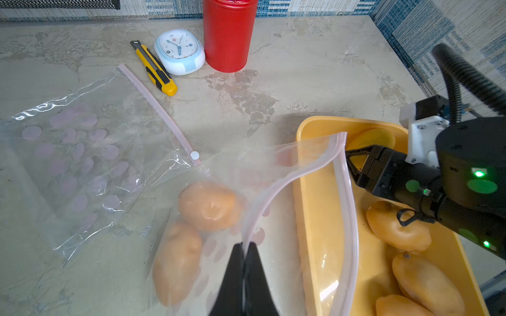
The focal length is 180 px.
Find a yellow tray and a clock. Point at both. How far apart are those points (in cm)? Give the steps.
Yellow tray: pixel (324, 210), depth ≈ 32.8 cm
Clock: pixel (178, 48), depth ≈ 38.5 cm
Offset across the image ≈ 42.8 cm
Depth offset = 38.5 − 32.8 = 5.7 cm
Straight-line distance = √(offset across the image² + depth offset²) = √(42.8² + 5.7²) = 43.2 cm
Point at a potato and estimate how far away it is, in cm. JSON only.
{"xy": [410, 238], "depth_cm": 26.9}
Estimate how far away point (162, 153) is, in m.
0.33
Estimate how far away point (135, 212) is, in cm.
28.4
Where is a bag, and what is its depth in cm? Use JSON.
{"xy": [99, 144], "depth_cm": 31.5}
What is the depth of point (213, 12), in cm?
31.5
